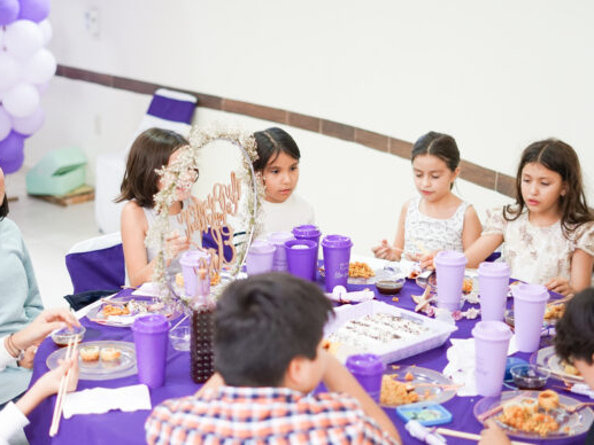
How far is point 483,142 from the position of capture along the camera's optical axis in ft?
14.2

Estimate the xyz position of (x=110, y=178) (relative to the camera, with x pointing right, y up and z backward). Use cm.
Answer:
(-127, 30, -609)

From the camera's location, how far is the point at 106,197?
20.2ft

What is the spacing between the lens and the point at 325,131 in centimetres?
537

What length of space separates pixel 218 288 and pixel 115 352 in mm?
434

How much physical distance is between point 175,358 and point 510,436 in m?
0.89

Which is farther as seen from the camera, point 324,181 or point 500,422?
point 324,181

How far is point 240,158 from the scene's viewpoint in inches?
110

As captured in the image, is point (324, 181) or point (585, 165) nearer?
point (585, 165)

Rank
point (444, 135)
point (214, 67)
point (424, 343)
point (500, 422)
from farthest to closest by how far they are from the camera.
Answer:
point (214, 67)
point (444, 135)
point (424, 343)
point (500, 422)

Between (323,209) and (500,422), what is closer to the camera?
(500,422)

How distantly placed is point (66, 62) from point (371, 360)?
611 centimetres

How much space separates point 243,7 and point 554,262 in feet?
10.3

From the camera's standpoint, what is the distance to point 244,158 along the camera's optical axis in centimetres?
276

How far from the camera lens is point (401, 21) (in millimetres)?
4712

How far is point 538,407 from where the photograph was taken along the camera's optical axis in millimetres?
2033

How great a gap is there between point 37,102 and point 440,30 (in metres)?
3.16

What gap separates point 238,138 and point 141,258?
669 mm

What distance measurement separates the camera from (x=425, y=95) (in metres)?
4.65

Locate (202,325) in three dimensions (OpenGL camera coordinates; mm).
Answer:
(-227, -247, -2131)

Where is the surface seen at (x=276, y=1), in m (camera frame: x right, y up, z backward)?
(-0.13, 1.36, -5.49)

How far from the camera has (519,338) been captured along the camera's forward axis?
2.38m

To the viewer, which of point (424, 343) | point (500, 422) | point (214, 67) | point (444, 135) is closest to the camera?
point (500, 422)
